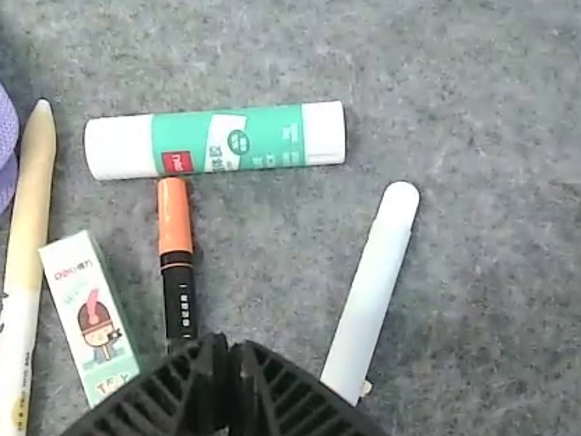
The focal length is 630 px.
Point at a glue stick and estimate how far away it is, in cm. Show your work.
Location: (285, 136)
Opposite edges: (86, 150), (344, 131)
Span in the image = sqrt((344 - 86)**2 + (150 - 131)**2) = 259 px
Actual span ~ 8.1 cm
Distance = focal length * actual span / span in the image = 630 * 8.1 / 259 = 19.7 cm
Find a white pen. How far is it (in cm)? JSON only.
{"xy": [3, 404], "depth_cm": 18.2}
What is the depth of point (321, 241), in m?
0.200
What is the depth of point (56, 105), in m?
0.227
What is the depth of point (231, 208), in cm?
20.7
